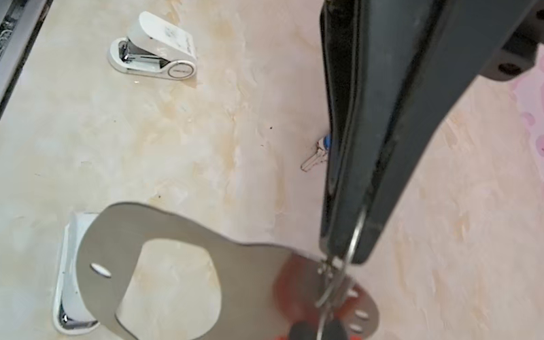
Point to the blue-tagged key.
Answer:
(318,154)

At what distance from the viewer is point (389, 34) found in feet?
0.313

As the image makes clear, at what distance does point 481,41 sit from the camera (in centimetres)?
9.4

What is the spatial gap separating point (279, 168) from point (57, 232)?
183 millimetres

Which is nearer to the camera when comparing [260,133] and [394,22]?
[394,22]

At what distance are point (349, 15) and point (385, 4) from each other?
39 mm

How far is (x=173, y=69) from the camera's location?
1.234ft

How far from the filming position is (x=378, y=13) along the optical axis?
9.5 cm

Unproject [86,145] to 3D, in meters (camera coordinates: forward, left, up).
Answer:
(0.333, 0.127, 0.018)

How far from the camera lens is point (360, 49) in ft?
0.322

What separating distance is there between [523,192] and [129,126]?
56.4 centimetres

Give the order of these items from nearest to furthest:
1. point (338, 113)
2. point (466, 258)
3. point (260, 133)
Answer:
point (338, 113) < point (260, 133) < point (466, 258)

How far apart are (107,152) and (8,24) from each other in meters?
0.112

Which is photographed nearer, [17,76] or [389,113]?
[389,113]

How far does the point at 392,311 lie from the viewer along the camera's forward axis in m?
0.431

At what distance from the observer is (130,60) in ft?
1.194

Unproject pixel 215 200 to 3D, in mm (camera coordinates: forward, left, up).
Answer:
(373, 42, -19)

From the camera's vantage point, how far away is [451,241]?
20.37 inches
